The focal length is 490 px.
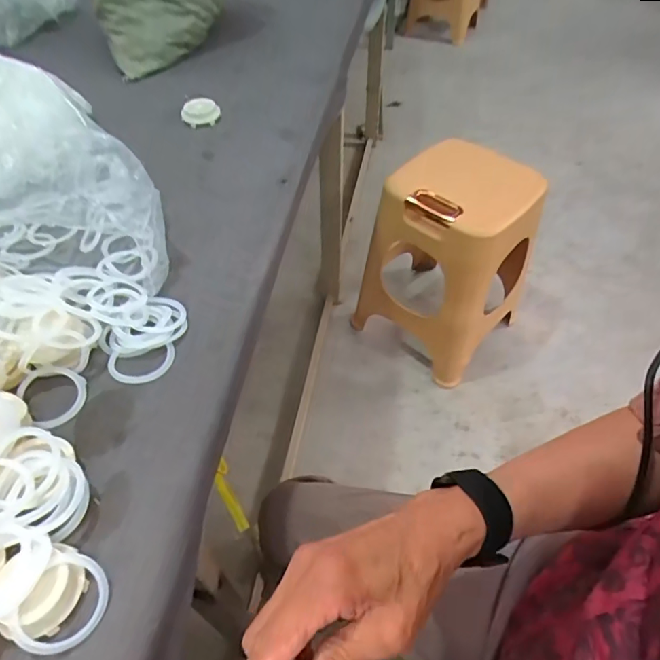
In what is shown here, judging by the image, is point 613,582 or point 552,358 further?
point 552,358

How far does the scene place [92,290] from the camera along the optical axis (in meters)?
0.503

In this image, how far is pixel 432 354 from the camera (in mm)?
1324

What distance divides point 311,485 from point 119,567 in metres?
0.295

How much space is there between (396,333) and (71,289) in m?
1.001

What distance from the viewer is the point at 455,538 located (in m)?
0.299

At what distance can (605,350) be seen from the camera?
142.9 centimetres

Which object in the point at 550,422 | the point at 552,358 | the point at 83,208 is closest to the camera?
the point at 83,208

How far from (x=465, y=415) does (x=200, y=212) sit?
0.885 m

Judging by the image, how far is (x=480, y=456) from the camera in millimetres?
1174

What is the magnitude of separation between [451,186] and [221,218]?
567mm

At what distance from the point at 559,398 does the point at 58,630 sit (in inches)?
48.11

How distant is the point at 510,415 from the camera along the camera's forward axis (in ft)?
4.073

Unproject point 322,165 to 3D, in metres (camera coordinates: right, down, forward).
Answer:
(-0.018, -0.388, 1.156)

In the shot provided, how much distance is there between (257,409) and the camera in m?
1.222

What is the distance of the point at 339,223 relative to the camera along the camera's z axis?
133.0 cm

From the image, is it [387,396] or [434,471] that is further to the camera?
[387,396]

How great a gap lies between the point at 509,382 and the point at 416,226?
53.4cm

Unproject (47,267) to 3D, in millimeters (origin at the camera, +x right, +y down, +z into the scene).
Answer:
(-309, -68, 538)

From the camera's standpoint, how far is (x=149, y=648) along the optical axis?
319 millimetres

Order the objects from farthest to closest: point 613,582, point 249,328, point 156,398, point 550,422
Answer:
point 550,422
point 249,328
point 156,398
point 613,582

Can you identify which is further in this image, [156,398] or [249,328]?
[249,328]

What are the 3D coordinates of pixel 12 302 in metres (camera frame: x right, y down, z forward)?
(-0.288, -0.025, 0.445)
